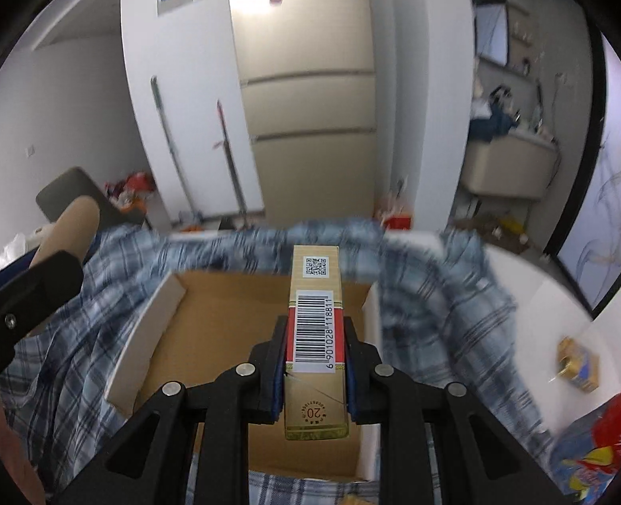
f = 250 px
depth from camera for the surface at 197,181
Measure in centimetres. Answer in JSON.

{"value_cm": 155}

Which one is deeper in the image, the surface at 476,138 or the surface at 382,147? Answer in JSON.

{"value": "surface at 382,147"}

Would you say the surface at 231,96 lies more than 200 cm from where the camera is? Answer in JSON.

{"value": false}

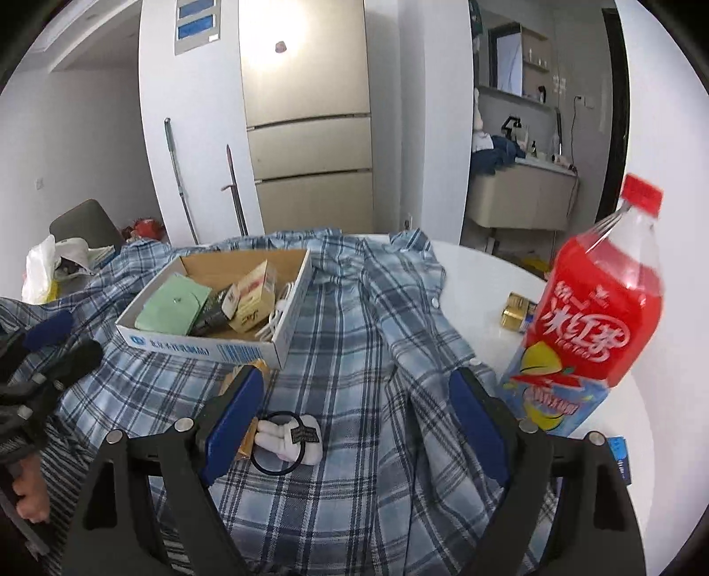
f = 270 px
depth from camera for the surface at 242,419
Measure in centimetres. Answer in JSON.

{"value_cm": 9}

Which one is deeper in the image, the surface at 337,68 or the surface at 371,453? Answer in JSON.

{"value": "surface at 337,68"}

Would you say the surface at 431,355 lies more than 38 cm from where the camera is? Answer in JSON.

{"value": false}

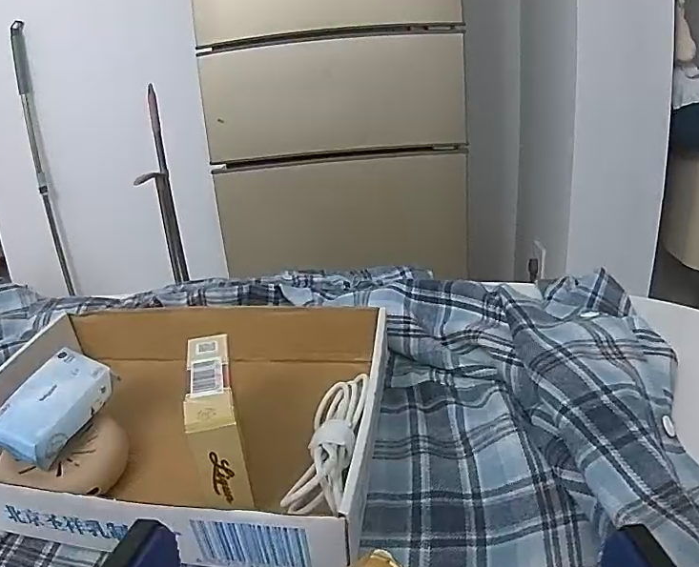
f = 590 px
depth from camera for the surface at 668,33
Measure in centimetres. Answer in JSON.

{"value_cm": 109}

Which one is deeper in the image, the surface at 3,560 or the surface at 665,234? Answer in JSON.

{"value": "surface at 665,234"}

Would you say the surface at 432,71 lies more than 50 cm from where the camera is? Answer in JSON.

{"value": true}

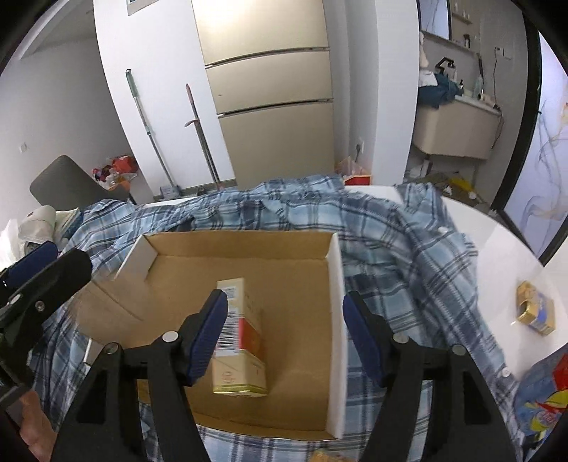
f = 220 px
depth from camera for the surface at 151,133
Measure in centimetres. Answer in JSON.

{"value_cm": 128}

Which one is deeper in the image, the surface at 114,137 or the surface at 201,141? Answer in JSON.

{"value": "surface at 114,137"}

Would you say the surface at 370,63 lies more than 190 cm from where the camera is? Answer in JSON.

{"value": false}

